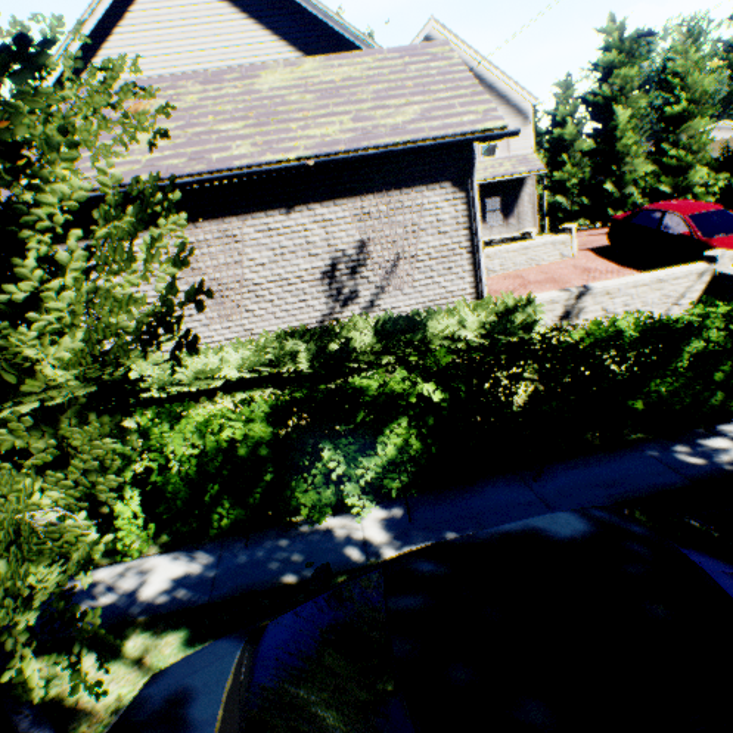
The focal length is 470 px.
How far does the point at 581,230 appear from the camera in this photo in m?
22.9

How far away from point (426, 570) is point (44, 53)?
3164 mm

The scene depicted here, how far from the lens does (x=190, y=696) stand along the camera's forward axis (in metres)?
2.88

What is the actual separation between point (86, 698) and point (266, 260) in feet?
22.5

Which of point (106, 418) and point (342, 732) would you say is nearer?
point (342, 732)

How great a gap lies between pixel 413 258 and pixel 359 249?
1.09 meters

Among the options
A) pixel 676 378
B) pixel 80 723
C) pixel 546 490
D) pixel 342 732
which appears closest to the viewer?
pixel 342 732

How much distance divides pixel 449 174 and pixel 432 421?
5.32 meters

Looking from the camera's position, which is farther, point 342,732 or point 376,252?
point 376,252

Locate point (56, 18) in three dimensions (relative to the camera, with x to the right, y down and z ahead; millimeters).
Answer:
(-2335, -2631, 3656)

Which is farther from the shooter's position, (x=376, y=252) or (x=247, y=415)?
(x=376, y=252)

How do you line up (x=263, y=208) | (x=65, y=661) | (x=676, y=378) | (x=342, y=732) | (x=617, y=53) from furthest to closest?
(x=617, y=53)
(x=263, y=208)
(x=676, y=378)
(x=65, y=661)
(x=342, y=732)

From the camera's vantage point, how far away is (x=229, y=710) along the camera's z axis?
8.92 feet

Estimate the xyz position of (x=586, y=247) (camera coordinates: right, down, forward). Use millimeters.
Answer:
(7729, -4190, 16369)

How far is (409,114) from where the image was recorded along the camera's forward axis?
899 centimetres

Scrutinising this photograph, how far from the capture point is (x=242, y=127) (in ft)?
29.4

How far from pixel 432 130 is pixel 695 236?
321 inches

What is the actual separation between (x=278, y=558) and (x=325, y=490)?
1.01 m

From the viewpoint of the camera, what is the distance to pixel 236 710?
2708 mm

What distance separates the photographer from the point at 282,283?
9.11 metres

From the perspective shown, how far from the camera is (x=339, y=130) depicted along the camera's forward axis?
877cm

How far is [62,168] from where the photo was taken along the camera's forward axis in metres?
2.50

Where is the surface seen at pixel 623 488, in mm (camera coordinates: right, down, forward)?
(3160, 1503, 5699)
